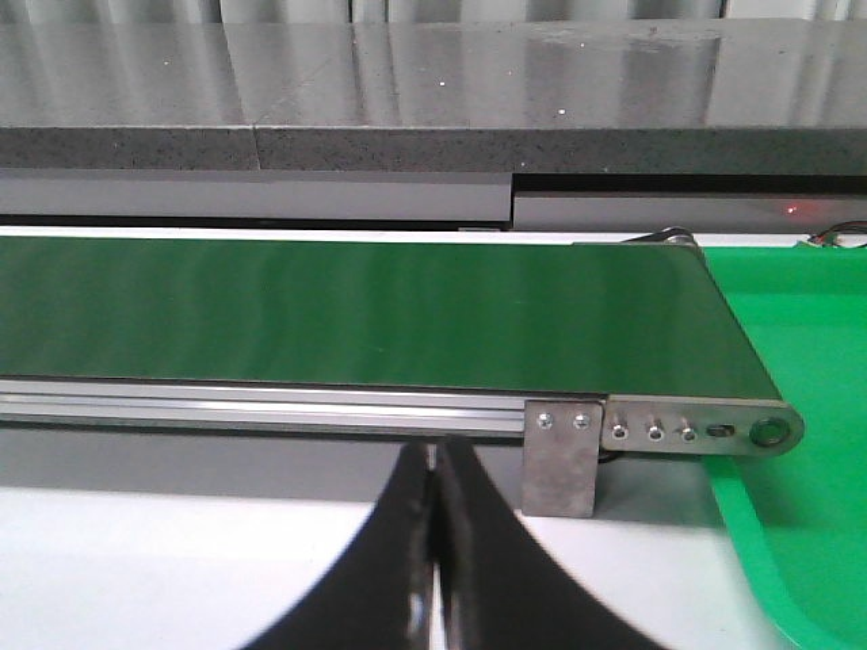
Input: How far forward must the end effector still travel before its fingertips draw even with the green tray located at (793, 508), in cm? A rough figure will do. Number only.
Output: 17
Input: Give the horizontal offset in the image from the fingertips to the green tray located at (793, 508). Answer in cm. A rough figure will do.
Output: 17 to the right
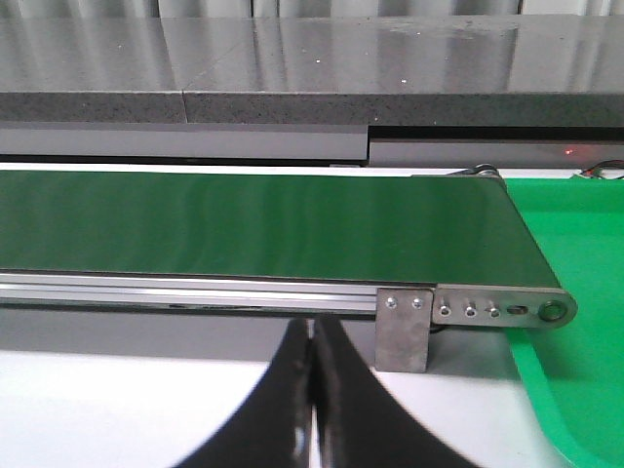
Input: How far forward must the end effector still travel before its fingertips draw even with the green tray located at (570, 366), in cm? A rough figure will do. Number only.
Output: 17
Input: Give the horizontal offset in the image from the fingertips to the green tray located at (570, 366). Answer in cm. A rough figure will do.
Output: 17 to the right
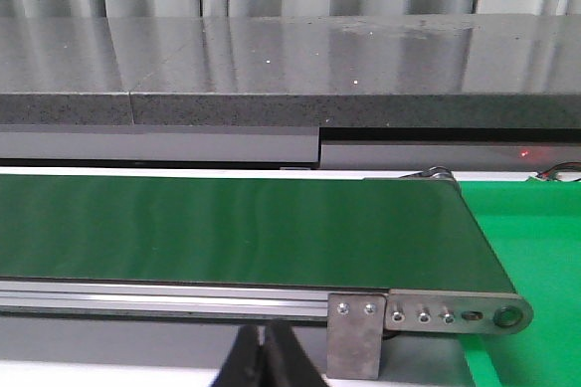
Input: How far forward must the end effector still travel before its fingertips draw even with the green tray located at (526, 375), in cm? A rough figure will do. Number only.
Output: 17
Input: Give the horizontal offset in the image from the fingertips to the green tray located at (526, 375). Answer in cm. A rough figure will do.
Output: 17 to the right
